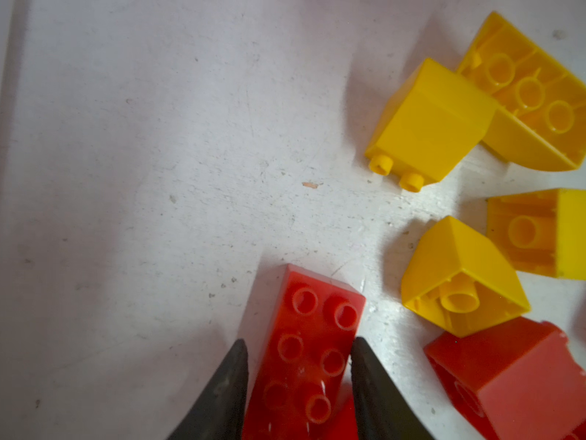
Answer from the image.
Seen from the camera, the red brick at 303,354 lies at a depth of 9 cm.
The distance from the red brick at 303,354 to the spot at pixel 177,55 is 13 cm.
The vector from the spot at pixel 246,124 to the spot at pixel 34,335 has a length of 12 cm.
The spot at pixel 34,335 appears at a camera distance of 10 cm.
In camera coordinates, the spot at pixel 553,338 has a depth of 9 cm.
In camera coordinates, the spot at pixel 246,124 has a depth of 11 cm.
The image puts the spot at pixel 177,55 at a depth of 11 cm.
